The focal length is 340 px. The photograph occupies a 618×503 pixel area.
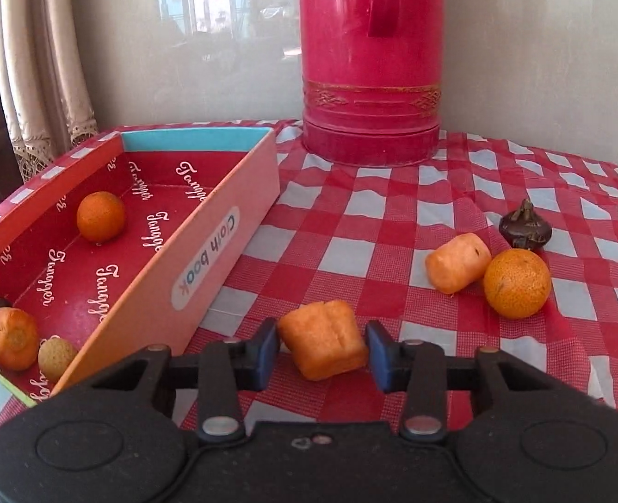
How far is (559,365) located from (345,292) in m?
0.125

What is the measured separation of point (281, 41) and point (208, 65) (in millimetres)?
125

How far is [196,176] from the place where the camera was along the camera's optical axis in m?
0.291

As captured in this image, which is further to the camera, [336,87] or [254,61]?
[254,61]

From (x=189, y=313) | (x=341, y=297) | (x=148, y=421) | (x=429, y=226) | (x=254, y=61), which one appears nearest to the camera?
(x=148, y=421)

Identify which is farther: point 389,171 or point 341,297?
point 389,171

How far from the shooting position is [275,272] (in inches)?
8.25

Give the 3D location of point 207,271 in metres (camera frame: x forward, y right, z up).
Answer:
(0.178, -0.054, -0.011)

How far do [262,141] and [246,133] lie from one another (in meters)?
0.038

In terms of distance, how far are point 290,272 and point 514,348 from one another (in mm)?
135

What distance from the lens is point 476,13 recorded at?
0.303 meters

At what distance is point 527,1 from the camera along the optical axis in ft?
0.874

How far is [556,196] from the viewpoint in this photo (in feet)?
0.837

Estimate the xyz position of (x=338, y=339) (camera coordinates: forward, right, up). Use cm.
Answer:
(13.6, 1.2, -3.6)

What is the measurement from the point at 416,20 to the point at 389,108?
85 millimetres

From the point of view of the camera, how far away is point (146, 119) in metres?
0.538

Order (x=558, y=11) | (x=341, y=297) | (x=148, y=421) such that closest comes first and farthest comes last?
(x=148, y=421)
(x=341, y=297)
(x=558, y=11)

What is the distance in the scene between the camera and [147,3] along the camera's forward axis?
1.332ft

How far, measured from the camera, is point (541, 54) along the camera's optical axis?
0.986 feet

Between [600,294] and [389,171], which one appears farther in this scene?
[389,171]

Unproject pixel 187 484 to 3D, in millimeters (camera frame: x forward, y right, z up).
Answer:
(42, -19, -36)

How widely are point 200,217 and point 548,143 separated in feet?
1.449

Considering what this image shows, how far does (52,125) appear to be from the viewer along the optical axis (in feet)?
1.585
